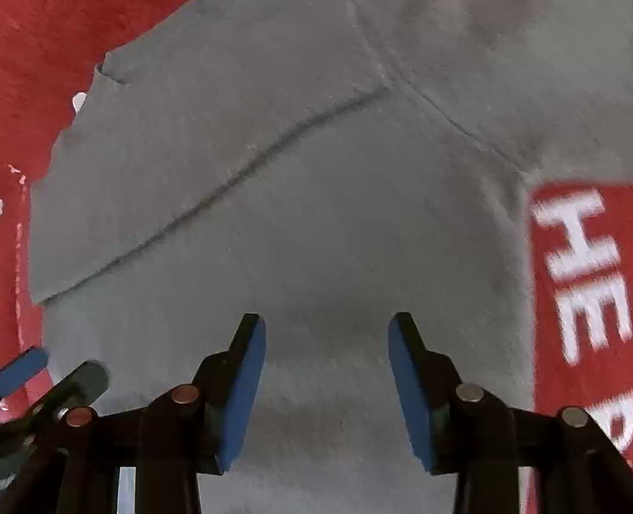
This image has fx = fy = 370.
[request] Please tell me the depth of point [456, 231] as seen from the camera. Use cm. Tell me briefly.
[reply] Looks like 14.6 centimeters.
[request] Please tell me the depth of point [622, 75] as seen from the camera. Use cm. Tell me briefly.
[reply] Looks like 11.7 centimeters.
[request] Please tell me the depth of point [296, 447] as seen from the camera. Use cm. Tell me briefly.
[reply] Looks like 17.0 centimeters.
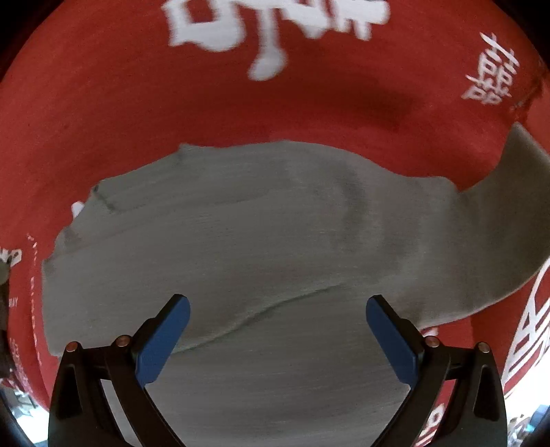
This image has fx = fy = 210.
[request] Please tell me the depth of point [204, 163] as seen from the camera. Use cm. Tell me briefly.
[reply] Looks like 20.6 centimeters.
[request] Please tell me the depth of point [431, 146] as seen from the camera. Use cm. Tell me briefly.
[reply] Looks like 19.0 centimeters.
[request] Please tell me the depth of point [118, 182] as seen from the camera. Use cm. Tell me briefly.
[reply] Looks like 21.1 centimeters.
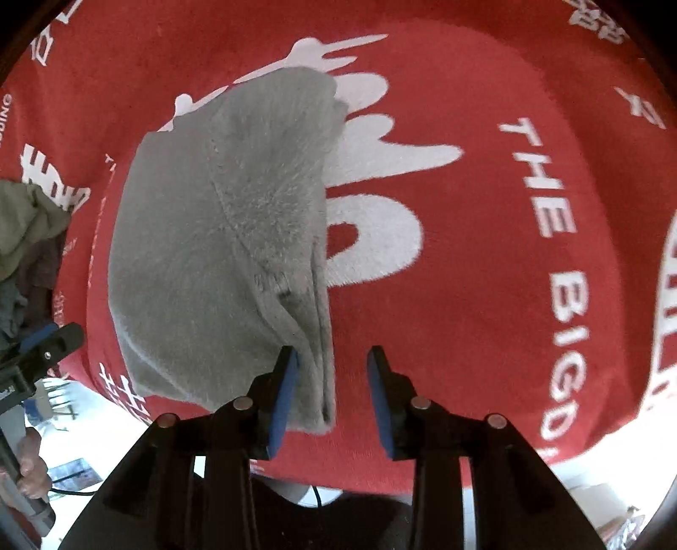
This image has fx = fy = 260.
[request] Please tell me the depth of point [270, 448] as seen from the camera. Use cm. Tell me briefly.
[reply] Looks like 6.4 centimeters.
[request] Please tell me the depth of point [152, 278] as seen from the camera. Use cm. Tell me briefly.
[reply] Looks like 15.1 centimeters.
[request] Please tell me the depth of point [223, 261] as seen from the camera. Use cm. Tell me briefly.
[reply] Looks like 13.1 centimeters.
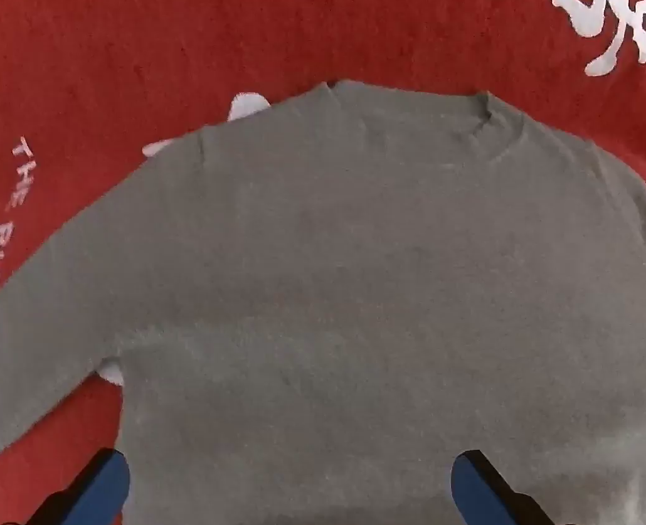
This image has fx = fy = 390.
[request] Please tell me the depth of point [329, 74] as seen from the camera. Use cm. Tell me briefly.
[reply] Looks like 31.7 centimeters.
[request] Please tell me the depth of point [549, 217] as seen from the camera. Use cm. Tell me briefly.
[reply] Looks like 24.4 centimeters.
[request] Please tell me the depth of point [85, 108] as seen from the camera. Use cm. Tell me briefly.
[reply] Looks like 30.7 centimeters.
